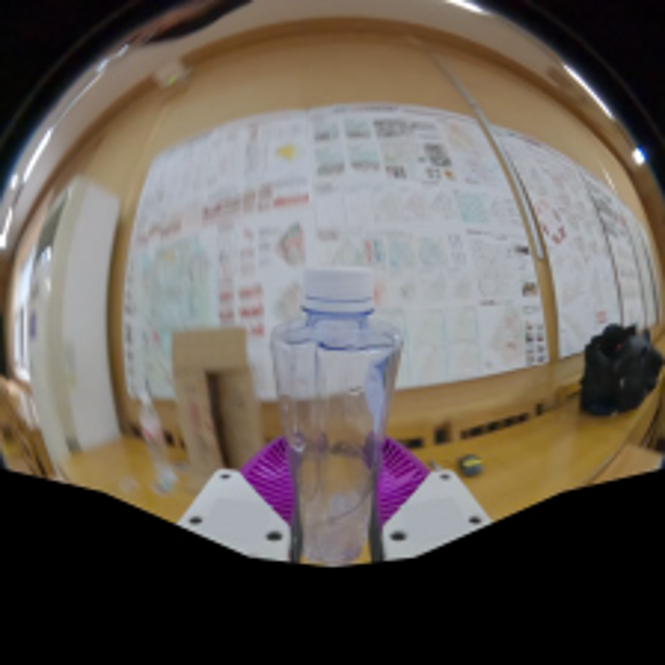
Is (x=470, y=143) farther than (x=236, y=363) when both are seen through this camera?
Yes

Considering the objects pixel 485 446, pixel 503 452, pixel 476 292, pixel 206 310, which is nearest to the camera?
pixel 503 452

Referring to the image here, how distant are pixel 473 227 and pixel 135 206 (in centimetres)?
148.0

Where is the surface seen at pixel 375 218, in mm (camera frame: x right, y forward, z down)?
(139, 783, -369)

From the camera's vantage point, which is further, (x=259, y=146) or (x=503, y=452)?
(x=259, y=146)

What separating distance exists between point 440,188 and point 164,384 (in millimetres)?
1240

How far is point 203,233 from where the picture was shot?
32.21 inches

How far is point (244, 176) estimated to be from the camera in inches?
32.25

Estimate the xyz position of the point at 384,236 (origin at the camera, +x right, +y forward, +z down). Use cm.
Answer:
(16.4, 77.8, -30.4)

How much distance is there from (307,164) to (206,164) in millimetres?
458

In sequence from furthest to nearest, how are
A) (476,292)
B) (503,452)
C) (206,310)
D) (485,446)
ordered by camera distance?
(206,310) → (476,292) → (485,446) → (503,452)

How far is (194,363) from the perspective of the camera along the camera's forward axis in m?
0.58

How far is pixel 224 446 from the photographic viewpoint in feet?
2.04

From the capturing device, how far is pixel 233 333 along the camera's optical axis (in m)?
0.61

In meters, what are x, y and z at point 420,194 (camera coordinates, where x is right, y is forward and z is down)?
(0.304, 0.778, -0.478)

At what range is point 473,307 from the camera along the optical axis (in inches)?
29.60

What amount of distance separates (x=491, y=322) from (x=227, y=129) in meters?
1.36

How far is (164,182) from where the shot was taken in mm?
847

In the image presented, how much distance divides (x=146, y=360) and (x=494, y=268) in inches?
52.02

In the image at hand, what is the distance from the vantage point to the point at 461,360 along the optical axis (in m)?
0.75

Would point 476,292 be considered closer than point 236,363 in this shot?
No

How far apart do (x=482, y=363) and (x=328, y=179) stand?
81.5cm

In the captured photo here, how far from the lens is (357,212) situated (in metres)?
0.79
